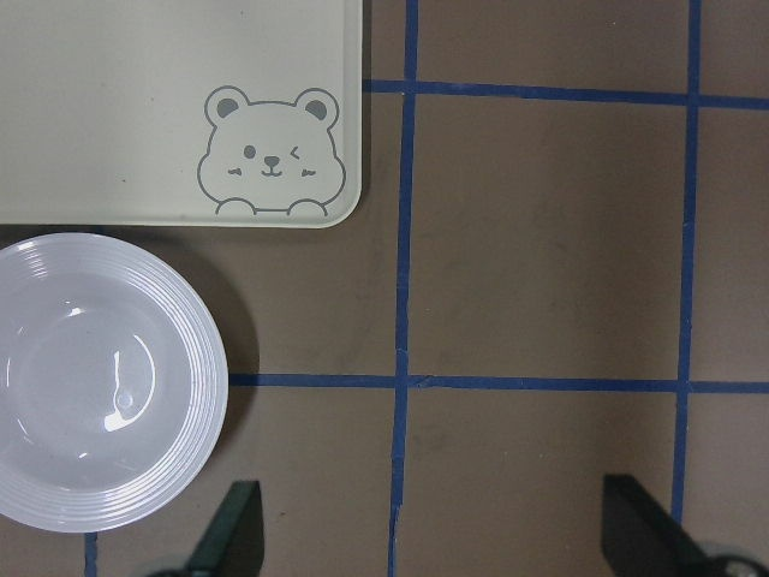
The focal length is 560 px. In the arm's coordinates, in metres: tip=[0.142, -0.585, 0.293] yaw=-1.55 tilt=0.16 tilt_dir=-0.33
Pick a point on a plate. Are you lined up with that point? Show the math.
Plate: at (102, 386)
Where the gripper would land: (383, 372)
Offset right in the picture: about -0.222 m
Offset up in the picture: about -0.004 m
Picture right, in the arm's axes = (cos(yaw), sin(yaw)) = (cos(-1.55), sin(-1.55)) = (0.021, -1.000)
Picture up, in the arm's axes = (-sin(yaw), cos(yaw)) = (1.000, 0.021)
Move = offset right * picture right + offset up * picture up = -0.222 * (0.021, -1.000) + (-0.004) * (1.000, 0.021) = (-0.009, 0.222) m
New position = tip + move = (0.142, -0.585) + (-0.009, 0.222) = (0.133, -0.363) m
Length of the move = sqrt((-0.009)^2 + 0.222^2) = 0.222 m
Lined up (within 0.02 m)? 0.222 >= 0.02, so no
